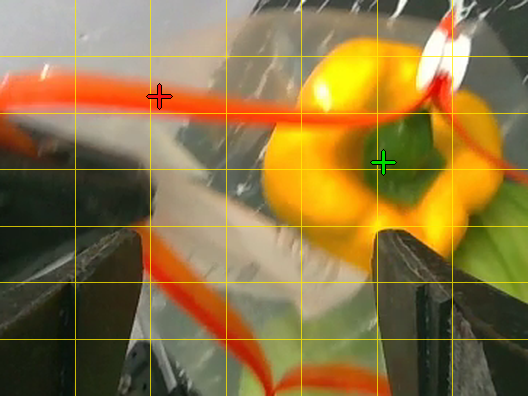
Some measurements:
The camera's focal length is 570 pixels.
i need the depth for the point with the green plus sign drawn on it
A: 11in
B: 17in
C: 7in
C
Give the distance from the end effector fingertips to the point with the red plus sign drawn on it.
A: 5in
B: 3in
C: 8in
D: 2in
D
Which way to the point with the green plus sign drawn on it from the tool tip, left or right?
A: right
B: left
A
